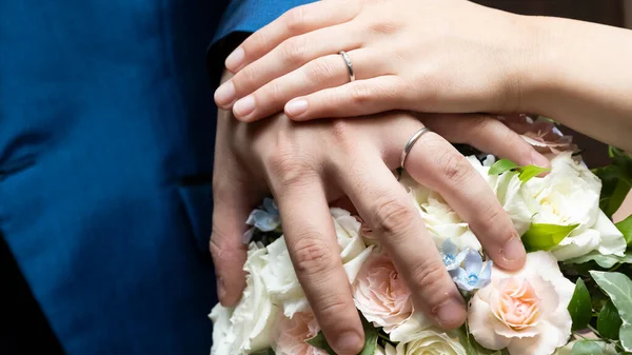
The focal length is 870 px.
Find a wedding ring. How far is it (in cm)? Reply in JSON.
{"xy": [411, 144], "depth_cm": 41.7}
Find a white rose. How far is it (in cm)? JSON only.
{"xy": [571, 209], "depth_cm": 40.6}
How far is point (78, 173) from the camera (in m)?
0.500
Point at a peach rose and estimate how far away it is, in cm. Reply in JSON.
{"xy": [382, 293], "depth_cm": 40.3}
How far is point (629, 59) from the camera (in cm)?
41.6
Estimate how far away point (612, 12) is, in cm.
61.9
